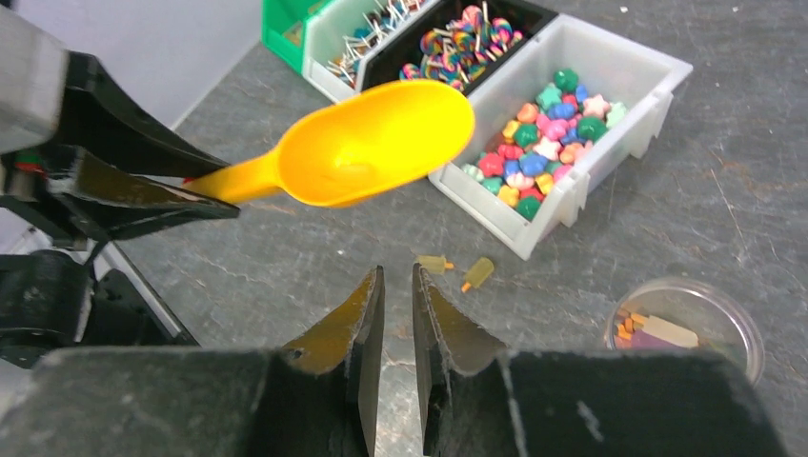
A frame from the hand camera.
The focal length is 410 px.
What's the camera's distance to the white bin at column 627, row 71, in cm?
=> 33.8 cm.
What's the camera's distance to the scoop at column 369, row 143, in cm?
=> 25.6 cm.
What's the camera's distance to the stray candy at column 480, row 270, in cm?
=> 35.8 cm.
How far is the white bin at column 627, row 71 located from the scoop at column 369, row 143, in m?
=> 0.236 m.
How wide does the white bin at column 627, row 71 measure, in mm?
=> 130 mm.
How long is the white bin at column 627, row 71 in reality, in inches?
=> 7.4 in.
